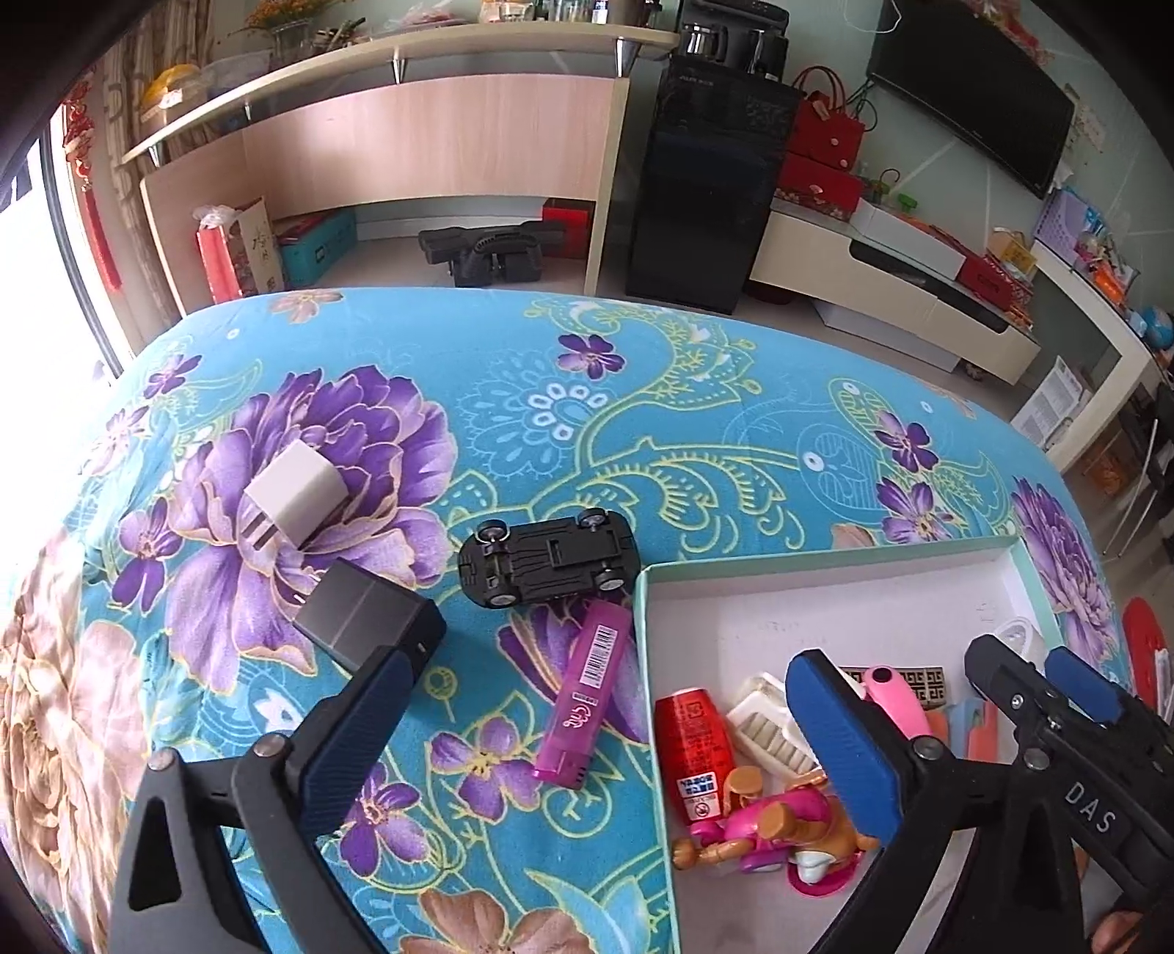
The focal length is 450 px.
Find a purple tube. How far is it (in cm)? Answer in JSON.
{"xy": [564, 756], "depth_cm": 15.0}
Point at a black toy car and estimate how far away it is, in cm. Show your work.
Position in the image: (544, 561)
Edge pixels: (458, 569), (635, 543)
Apparent span = √((635 - 458)² + (569 - 543)²) = 179 px
Physical span ≈ 7.5 cm
Distance from the camera = focal length · physical span / apparent span = 450 · 7.5 / 179 = 18.9 cm
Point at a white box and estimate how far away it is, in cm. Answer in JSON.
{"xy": [874, 223], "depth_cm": 91.9}
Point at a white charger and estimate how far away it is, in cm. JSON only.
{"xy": [299, 488], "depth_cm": 18.4}
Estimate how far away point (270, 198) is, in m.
0.913
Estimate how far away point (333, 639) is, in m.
0.145
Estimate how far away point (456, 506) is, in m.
0.214
